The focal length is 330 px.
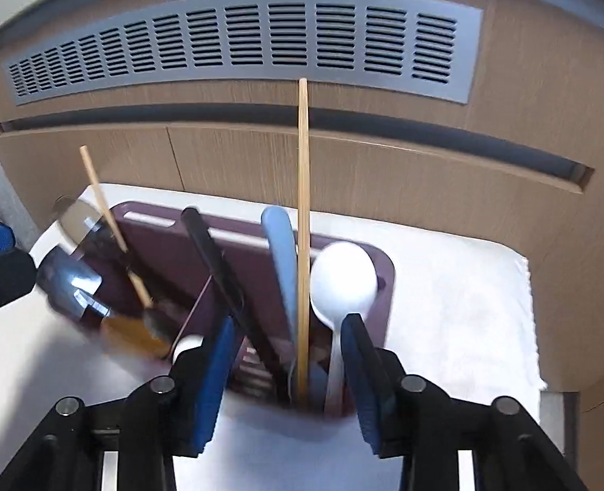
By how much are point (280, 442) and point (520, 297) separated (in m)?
0.238

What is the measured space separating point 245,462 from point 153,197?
30.9 cm

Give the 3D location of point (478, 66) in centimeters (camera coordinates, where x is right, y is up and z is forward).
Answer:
(13.4, 13.2, 19.4)

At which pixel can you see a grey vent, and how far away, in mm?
[246, 39], 225 mm

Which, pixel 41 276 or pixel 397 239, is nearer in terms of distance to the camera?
pixel 41 276

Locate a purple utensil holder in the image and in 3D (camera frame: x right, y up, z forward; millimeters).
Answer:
(384,285), at (40, -20, 157)

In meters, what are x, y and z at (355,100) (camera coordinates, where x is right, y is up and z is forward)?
(0.044, 0.117, 0.245)

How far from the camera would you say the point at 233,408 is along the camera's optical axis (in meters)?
0.209

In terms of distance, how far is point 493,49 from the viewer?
0.590 feet

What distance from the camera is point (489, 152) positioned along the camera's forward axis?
24.9cm

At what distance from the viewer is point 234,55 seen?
0.239 m

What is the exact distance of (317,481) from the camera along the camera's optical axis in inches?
6.83

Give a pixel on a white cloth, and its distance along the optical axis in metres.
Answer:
[459,301], 0.255 metres

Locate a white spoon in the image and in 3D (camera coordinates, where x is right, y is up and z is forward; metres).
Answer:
(341, 285), at (0.019, -0.019, 0.157)

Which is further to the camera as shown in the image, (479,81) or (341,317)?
(479,81)

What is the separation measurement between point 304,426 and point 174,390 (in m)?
0.157

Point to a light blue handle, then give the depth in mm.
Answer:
(283, 258), 159 mm

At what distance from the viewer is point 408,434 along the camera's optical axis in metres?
0.066

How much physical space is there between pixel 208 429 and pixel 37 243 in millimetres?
402

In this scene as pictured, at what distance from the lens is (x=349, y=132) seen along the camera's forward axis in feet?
0.912

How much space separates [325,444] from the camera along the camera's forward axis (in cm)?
19.1

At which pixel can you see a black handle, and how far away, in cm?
[219, 270], 17.5 cm

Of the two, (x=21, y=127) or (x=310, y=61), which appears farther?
(x=21, y=127)
